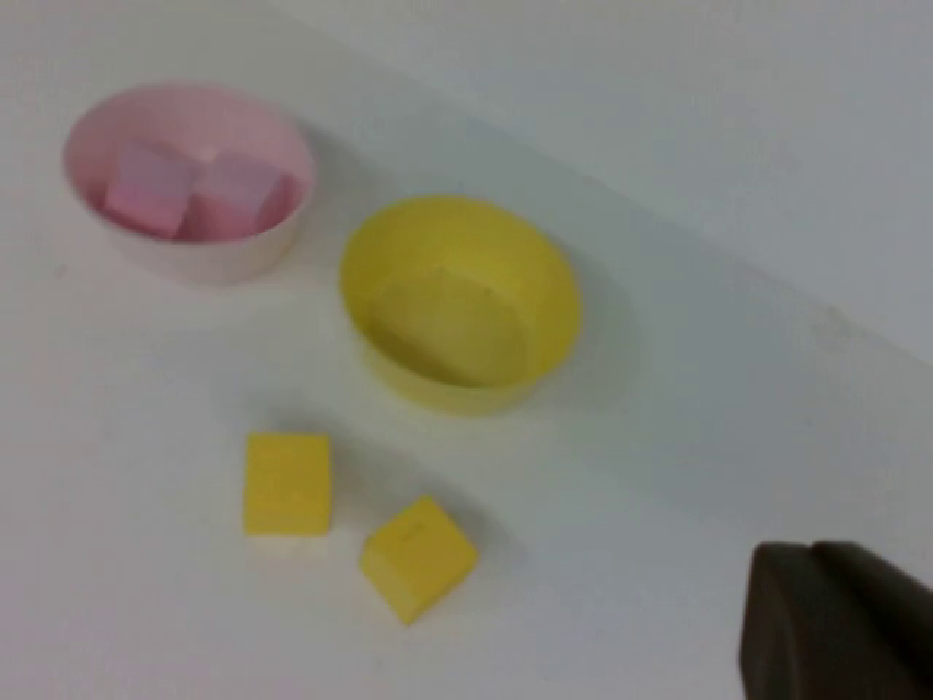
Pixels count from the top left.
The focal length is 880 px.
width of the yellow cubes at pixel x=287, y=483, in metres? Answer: I'd estimate 0.038 m.
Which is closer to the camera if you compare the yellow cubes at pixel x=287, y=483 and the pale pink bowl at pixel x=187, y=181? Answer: It looks like the yellow cubes is nearer.
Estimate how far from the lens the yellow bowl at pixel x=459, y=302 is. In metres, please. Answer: 0.513 m, roughly.
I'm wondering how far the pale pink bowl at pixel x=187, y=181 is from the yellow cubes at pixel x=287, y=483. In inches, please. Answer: About 8.0 in, straight-line.
